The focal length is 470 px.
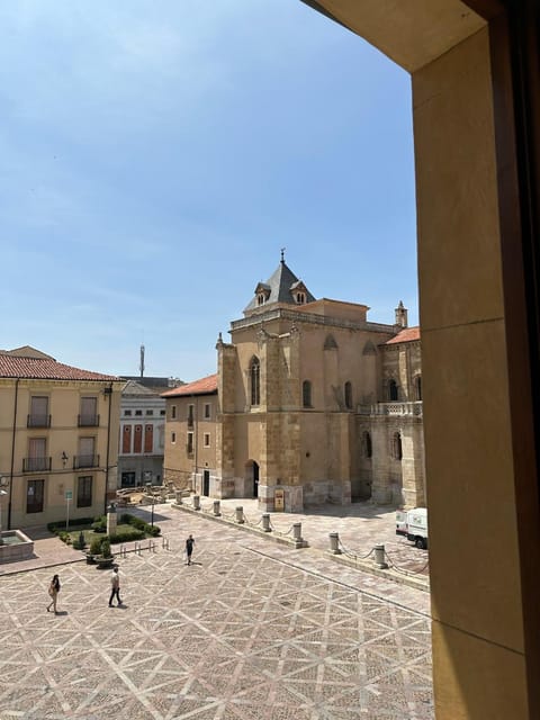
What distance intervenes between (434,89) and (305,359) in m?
27.4

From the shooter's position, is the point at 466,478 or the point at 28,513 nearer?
the point at 466,478

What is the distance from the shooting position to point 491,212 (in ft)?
6.64

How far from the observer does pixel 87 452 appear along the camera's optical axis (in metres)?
25.5

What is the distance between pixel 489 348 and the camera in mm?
1978

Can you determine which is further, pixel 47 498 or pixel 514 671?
pixel 47 498

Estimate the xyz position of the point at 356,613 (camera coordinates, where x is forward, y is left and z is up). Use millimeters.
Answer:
(13039, -2384, -7028)

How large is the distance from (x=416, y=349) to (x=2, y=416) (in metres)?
24.6

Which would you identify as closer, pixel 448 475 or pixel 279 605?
pixel 448 475

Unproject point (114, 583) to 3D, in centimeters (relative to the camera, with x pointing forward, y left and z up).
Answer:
(1365, 452, -648)

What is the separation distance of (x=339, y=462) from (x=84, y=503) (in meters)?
14.8

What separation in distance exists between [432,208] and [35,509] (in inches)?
1033

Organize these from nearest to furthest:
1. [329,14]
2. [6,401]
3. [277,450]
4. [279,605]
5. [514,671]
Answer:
1. [514,671]
2. [329,14]
3. [279,605]
4. [6,401]
5. [277,450]

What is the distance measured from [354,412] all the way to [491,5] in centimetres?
3002

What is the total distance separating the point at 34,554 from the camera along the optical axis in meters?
18.9

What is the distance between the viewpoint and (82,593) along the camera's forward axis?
1483 centimetres

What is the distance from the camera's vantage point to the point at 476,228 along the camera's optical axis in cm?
207

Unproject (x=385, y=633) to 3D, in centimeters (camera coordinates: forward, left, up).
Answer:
(1173, -288, -683)

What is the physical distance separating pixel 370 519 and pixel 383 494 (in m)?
3.94

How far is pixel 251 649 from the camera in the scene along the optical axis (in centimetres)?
1092

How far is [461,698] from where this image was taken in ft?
6.44

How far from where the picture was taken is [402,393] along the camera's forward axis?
31.9m

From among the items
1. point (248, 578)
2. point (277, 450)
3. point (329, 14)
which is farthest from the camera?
point (277, 450)
